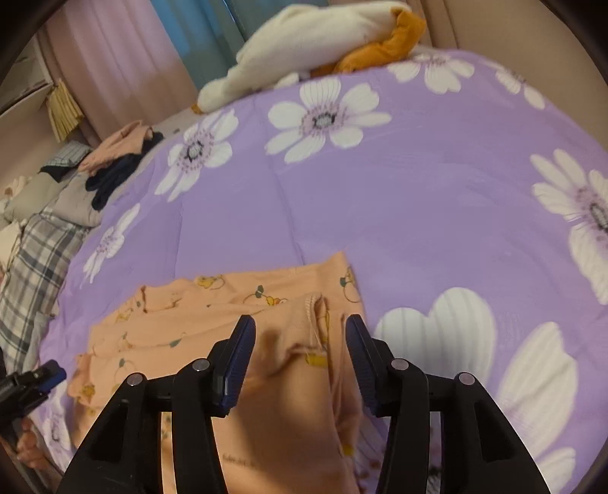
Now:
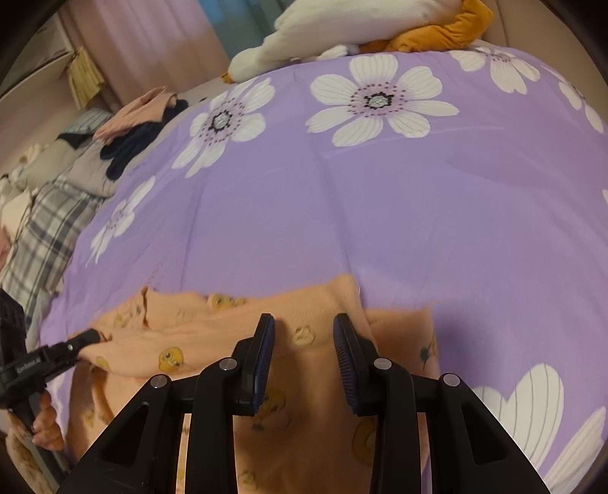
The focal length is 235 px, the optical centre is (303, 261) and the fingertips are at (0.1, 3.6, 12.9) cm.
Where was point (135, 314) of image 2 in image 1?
[135, 308]
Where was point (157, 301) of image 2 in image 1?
[155, 293]
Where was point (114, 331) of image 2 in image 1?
[116, 327]
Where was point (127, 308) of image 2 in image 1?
[127, 306]
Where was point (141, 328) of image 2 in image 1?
[142, 317]
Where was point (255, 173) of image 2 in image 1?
[226, 192]
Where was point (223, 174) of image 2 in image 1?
[198, 196]
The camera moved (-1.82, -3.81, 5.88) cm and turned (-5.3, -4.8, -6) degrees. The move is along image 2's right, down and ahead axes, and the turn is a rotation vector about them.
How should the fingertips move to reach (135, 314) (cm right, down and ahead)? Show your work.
In image 1: (135, 308)
Lens distortion: too large to triangulate
Depth by eye ≈ 19.4 cm
Right of the camera ≈ -17.5 cm
Down from the camera ≈ 5.6 cm
Offset = (right, down, depth) - fingertips = (-17.5, 5.6, 19.4) - (0.1, 3.6, 12.9) = (-17.6, 2.0, 6.5) cm
If I closed now, would that point be between the fingertips? no
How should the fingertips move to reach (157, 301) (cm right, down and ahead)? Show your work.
In image 1: (155, 293)
Lens distortion: significant, but it mostly cancels in the depth
With the camera's turn undone = (155, 293) rotated by (5.3, 4.8, 6) degrees = (181, 256)
Disparity in y = 256 - 301 = -45 px
Pixels from centre = 256 - 261 = -5 px
Depth = (focal length · move down - pixels from centre · move ahead) / disparity = (235 · (-3.81) - (-5) · 5.88) / (-45) = (-895.35 - (-29.4)) / (-45) = -865.95 / (-45) = 19.2 cm
Right of the camera ≈ -13.9 cm
Down from the camera ≈ 3.9 cm
Offset = (right, down, depth) - fingertips = (-13.9, 3.9, 19.2) - (0.1, 3.6, 12.9) = (-14.0, 0.3, 6.3) cm
If I closed now, would that point be between the fingertips? no
